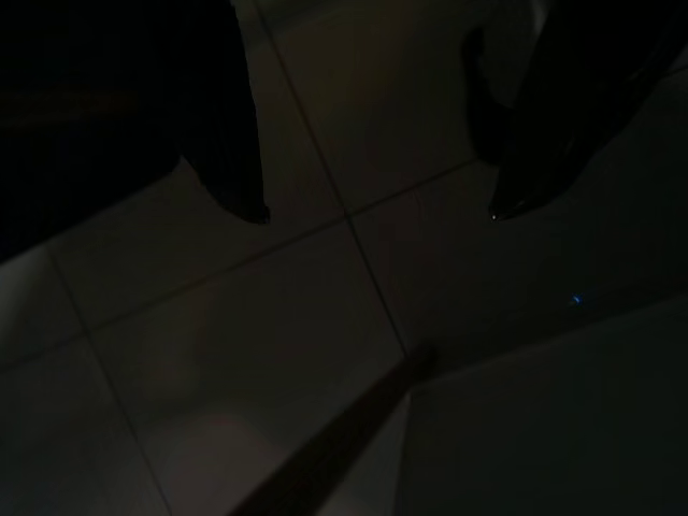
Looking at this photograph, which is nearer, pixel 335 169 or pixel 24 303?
pixel 335 169

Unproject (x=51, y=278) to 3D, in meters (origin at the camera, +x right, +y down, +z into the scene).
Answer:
(-0.608, 0.028, 0.875)

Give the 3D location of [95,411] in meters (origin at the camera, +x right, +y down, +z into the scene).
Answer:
(-0.535, 0.313, 0.906)

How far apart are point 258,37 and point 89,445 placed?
90.6 centimetres

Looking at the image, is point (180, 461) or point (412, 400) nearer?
point (412, 400)

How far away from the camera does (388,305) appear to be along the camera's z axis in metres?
0.730

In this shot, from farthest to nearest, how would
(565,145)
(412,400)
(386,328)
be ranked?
(386,328) > (412,400) > (565,145)

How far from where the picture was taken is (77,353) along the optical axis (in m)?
0.895

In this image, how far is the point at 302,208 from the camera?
2.363 feet

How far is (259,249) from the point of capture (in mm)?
752

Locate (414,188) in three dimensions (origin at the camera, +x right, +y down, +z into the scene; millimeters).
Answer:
(112, -123, 683)

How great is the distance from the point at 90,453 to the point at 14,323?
1.076ft

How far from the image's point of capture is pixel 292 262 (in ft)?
2.442

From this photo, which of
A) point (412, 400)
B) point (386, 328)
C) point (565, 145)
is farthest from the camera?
point (386, 328)

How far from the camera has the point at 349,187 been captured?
700 mm

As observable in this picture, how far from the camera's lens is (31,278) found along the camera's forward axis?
2.890ft

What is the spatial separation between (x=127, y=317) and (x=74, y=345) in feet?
0.487

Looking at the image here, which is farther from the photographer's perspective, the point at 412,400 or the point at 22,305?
the point at 22,305

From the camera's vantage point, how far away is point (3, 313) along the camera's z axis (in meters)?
0.907

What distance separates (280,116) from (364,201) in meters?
0.196

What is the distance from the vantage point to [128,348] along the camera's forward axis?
872 mm

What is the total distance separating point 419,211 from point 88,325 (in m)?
0.713

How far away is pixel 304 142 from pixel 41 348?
0.731 meters
